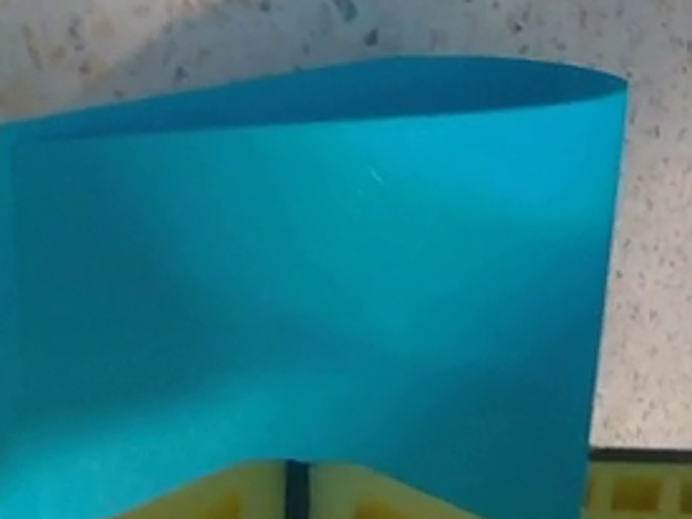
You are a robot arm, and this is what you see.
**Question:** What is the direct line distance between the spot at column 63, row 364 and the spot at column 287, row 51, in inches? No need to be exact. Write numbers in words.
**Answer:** two inches

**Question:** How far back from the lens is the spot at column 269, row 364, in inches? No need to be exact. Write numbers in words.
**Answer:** four inches

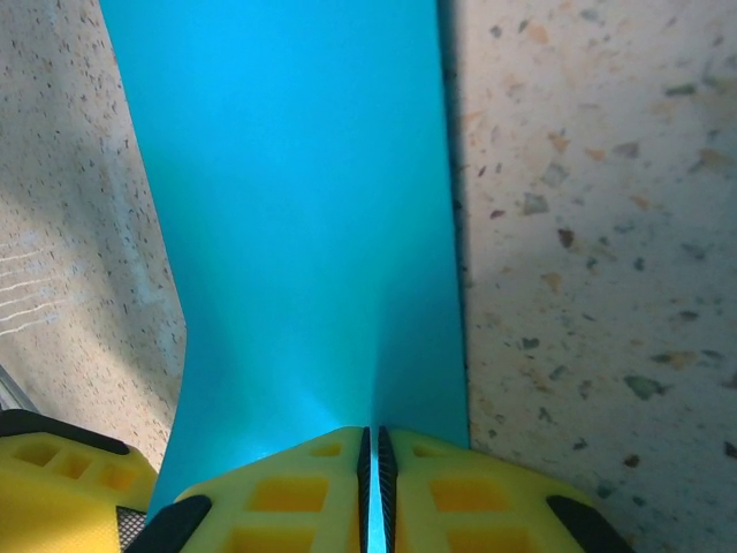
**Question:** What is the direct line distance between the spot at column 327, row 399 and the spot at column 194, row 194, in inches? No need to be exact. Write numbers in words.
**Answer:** two inches

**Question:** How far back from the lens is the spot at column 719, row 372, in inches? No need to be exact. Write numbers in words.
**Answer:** two inches

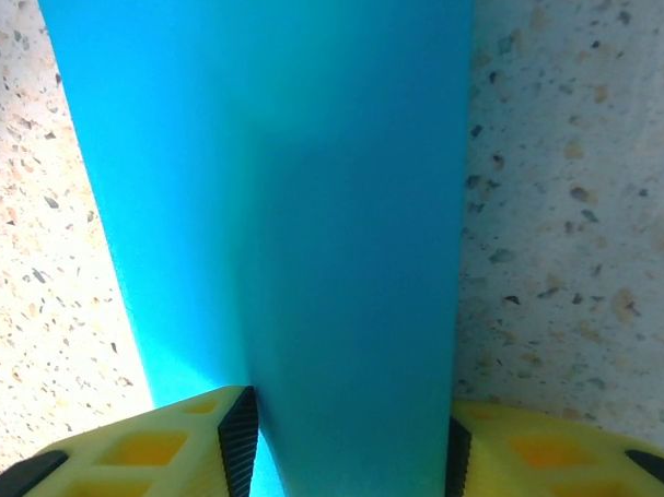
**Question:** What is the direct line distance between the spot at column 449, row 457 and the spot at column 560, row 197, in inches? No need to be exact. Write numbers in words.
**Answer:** two inches

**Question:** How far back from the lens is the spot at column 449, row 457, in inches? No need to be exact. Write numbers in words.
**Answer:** three inches

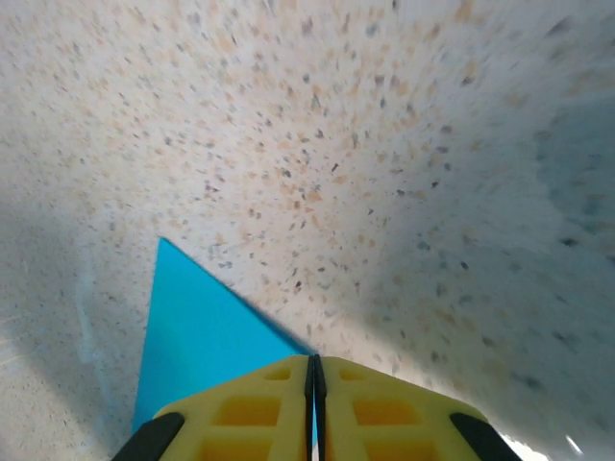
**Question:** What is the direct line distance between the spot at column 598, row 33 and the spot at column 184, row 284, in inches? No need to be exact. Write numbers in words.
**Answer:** six inches

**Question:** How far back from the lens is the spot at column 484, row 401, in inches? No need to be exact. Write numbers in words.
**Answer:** three inches

